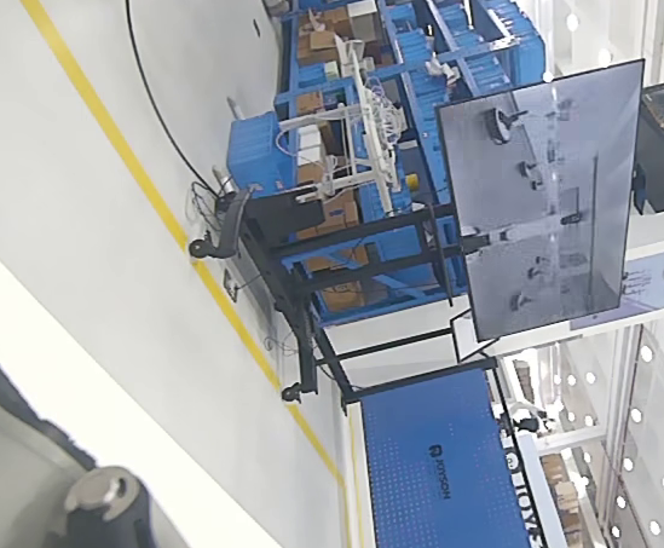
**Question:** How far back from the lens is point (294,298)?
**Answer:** 297.1 cm

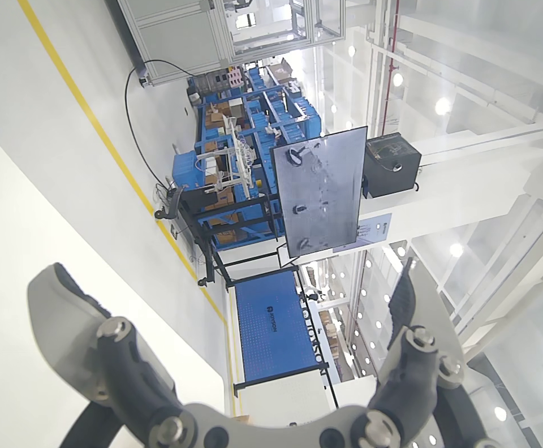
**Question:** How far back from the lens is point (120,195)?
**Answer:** 176.3 cm

